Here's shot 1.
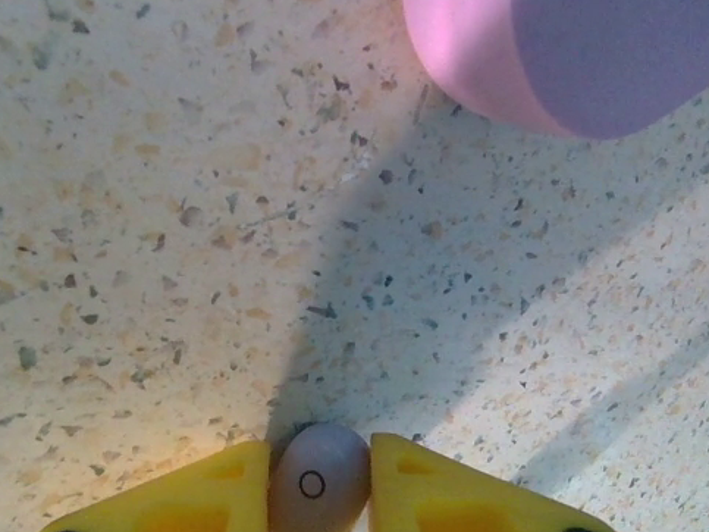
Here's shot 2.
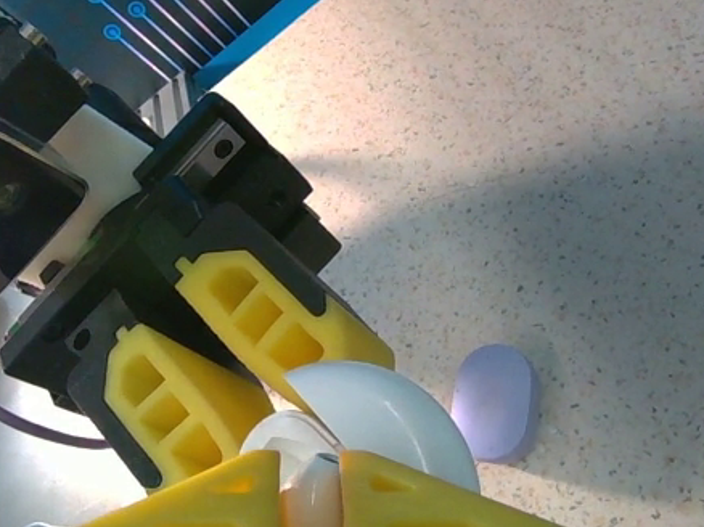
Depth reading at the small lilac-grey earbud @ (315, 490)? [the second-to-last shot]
8.6 cm

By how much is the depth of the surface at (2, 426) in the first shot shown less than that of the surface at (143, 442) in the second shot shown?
7.4 cm

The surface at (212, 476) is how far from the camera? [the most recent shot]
8.0 cm

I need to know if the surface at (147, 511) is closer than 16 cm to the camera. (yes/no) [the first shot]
yes

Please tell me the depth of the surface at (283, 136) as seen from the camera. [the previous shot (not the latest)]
7.6 cm

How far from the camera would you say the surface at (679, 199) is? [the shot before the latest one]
12.7 cm

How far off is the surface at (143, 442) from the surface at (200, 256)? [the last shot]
4.6 cm

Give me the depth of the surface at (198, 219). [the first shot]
7.4 cm

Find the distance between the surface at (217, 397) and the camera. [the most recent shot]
14.8 cm

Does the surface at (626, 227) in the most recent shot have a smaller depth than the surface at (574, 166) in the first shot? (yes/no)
no

